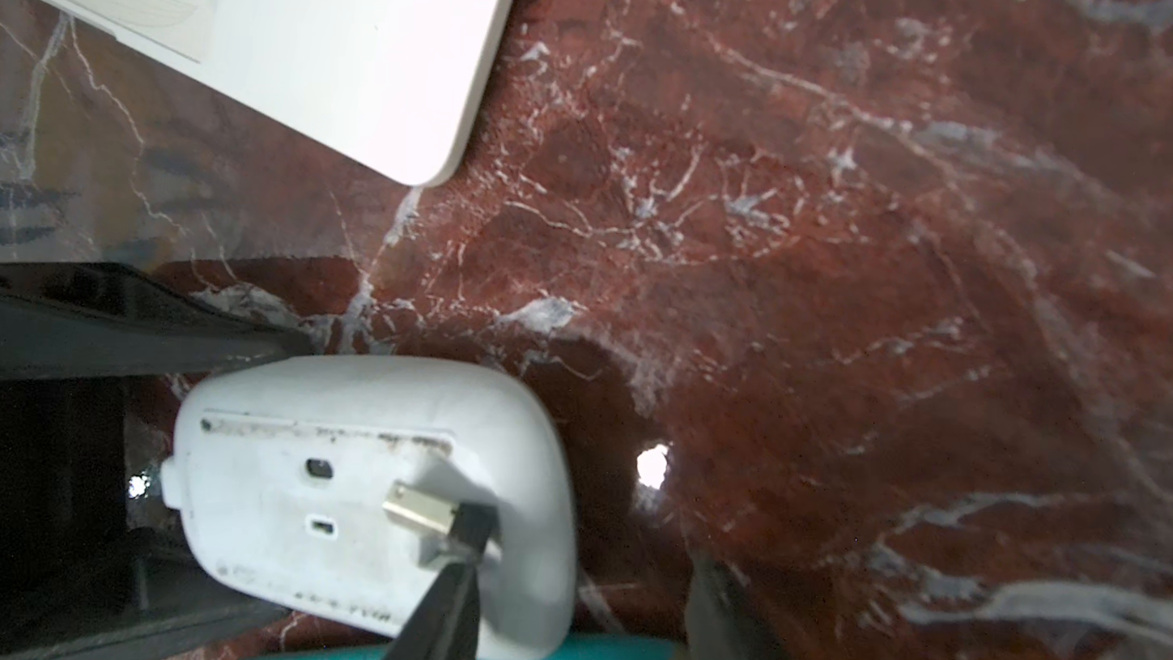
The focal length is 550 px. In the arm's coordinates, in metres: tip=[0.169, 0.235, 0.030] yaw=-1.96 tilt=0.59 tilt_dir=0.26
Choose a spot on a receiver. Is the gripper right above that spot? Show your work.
Receiver: pixel (436, 518)
Going straight down, the gripper lands at: (626, 533)
Error right in the image ≈ -0.027 m
Error up in the image ≈ 0.010 m
Image right, in the arm's axes = (cos(yaw), sin(yaw)) = (cos(-1.96), sin(-1.96)) = (-0.379, -0.925)
Image up, in the arm's axes = (-sin(yaw), cos(yaw)) = (0.925, -0.379)
Move = error right × image right + error up × image up = -0.027 × (-0.379, -0.925) + 0.010 × (0.925, -0.379) = (0.019, 0.021) m
Goal = tip + move = (0.169, 0.235) + (0.019, 0.021) = (0.188, 0.256) m
Length of the move = √(0.019² + 0.021²) = 0.028 m
Lined up (within 0.02 m)? 0.028 ≥ 0.02, so no
